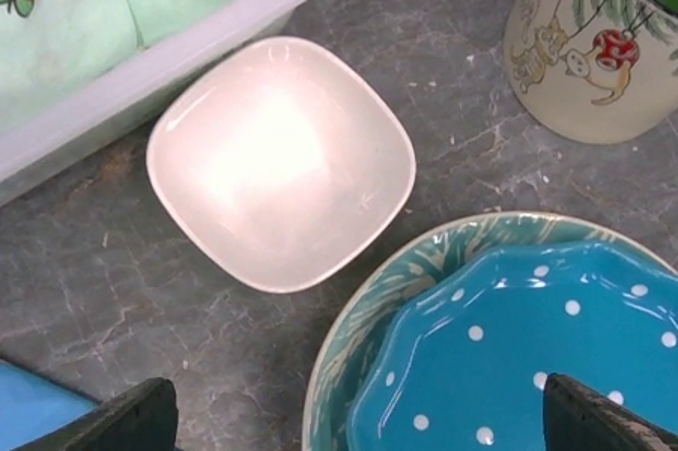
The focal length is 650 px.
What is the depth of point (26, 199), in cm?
31.1
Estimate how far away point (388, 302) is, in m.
0.302
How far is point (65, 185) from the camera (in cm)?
31.5
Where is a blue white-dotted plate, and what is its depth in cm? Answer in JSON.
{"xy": [573, 310], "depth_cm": 30.5}
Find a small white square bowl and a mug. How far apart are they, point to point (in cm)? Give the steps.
Small white square bowl: at (281, 160), depth ≈ 30.8 cm
Mug: at (635, 20), depth ≈ 25.0 cm
Offset in the image plane ≈ 15.0 cm
Depth offset = 30.8 − 25.0 = 5.8 cm
Total distance = √(offset in the image plane² + depth offset²) = √(15.0² + 5.8²) = 16.1 cm
